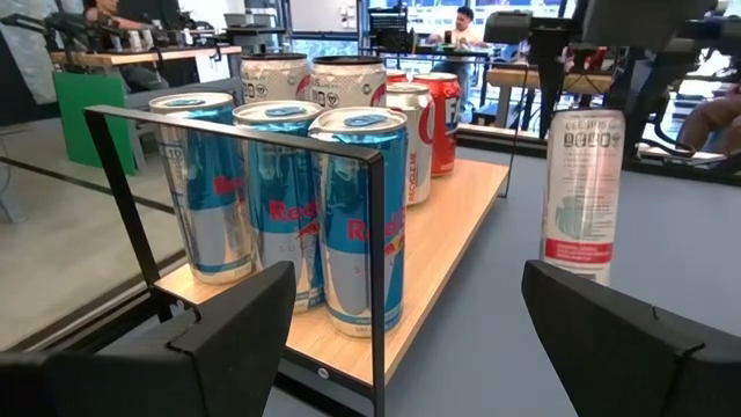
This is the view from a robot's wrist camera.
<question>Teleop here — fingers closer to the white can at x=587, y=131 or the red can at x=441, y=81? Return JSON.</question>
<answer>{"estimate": "white can"}</answer>
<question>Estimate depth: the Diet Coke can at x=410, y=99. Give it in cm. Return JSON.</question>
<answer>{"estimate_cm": 36.1}</answer>
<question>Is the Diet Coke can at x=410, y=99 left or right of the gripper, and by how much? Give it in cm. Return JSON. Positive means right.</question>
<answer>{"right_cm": 2.4}</answer>
